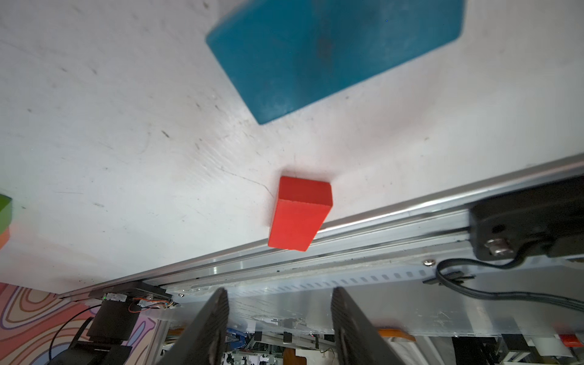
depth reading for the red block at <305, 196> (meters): 0.11
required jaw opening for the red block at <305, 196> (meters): 0.03
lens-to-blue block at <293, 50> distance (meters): 0.06
